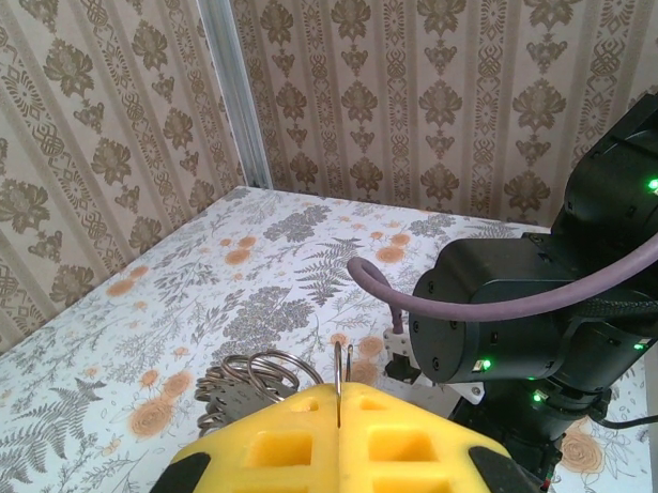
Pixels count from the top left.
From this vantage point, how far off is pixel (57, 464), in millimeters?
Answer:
Pixel (57, 464) is at a depth of 399 mm.
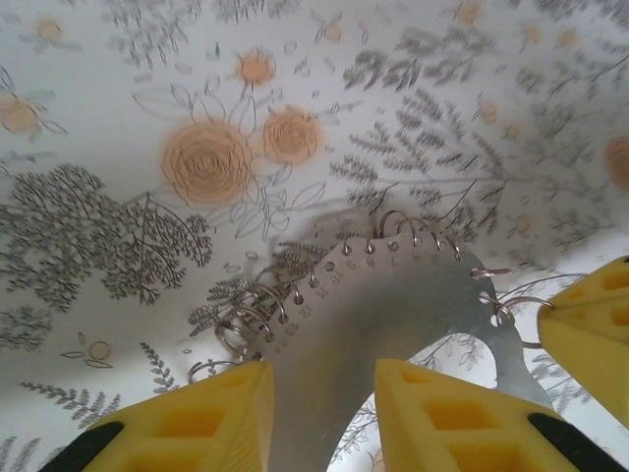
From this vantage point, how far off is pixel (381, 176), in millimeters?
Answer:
Pixel (381, 176) is at a depth of 198 mm.
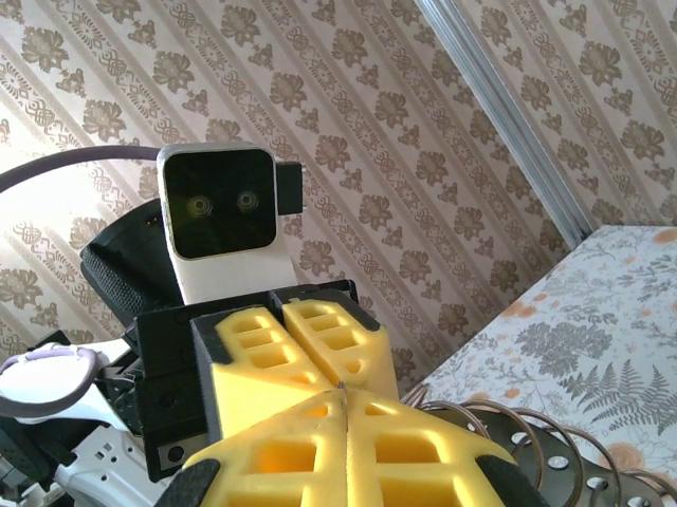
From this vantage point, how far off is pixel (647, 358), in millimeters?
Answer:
Pixel (647, 358) is at a depth of 491 mm.
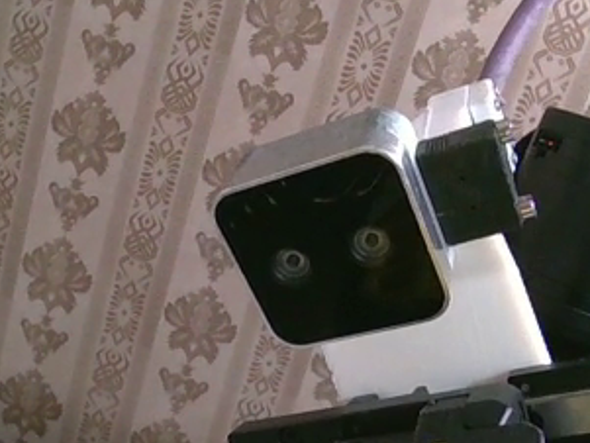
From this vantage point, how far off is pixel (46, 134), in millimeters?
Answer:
Pixel (46, 134) is at a depth of 678 mm.
